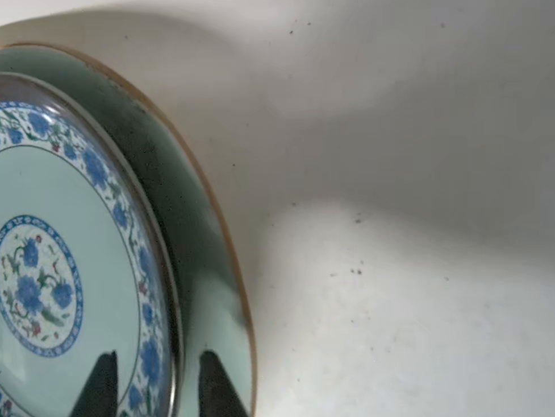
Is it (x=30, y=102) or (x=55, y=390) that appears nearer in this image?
(x=30, y=102)

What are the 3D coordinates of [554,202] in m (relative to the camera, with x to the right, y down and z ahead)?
(0.067, -0.003, 0.125)

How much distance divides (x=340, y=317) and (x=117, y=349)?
7.5 cm

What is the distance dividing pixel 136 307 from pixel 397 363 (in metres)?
0.082

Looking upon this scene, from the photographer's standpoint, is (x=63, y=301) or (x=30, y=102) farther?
(x=63, y=301)

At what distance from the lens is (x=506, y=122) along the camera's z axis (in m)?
0.123

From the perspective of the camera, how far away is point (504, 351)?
0.133 metres

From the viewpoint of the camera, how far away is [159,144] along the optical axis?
0.358 ft

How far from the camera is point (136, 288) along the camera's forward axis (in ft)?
0.397

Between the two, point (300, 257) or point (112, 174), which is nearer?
point (112, 174)

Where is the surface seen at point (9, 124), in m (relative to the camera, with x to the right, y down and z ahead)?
(-0.100, -0.029, 0.121)

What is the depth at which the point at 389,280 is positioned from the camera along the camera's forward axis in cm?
13.6

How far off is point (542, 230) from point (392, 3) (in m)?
0.069

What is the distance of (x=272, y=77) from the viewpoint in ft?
0.430

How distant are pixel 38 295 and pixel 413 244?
0.134m

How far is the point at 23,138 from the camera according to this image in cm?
12.2

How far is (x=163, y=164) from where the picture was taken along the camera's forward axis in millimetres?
110

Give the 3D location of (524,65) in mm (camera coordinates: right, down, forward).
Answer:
(61, -36, 119)

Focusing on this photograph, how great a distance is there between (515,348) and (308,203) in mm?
62

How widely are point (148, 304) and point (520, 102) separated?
11.5cm

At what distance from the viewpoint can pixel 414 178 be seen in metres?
0.130
